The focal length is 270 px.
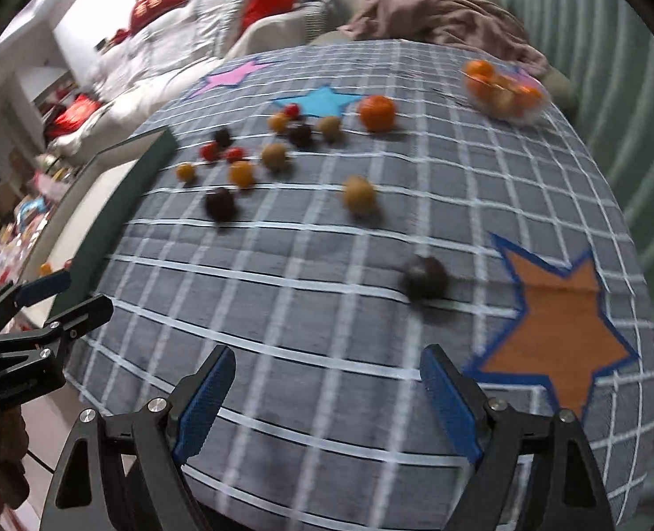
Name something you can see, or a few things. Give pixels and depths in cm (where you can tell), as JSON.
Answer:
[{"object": "orange star", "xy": [559, 329]}, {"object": "dark fruit", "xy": [426, 278], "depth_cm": 13.3}, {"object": "container", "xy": [506, 89], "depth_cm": 20.7}]

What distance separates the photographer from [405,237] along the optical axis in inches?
6.71

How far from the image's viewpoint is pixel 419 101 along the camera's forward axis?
10.66 inches

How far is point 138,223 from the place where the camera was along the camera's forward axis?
0.229 m

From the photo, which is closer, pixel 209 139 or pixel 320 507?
pixel 320 507

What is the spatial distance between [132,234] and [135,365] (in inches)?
5.48

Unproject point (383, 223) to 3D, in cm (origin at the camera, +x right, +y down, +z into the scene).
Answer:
(3.8, -2.8, 17.9)

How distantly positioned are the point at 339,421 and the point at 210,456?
0.253ft

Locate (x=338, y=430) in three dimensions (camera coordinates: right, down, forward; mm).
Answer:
(6, 81, 116)

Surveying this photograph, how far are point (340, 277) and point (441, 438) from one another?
10.8 cm

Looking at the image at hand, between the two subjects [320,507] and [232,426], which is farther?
[232,426]

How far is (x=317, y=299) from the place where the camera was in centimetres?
15.7

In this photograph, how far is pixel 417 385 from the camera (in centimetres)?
12.3

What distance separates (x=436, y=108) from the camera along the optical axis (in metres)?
0.260

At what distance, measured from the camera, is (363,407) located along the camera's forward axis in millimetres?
121

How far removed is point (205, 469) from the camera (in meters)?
0.109

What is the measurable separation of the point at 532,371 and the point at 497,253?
0.079m

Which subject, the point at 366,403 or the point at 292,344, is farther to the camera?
the point at 292,344
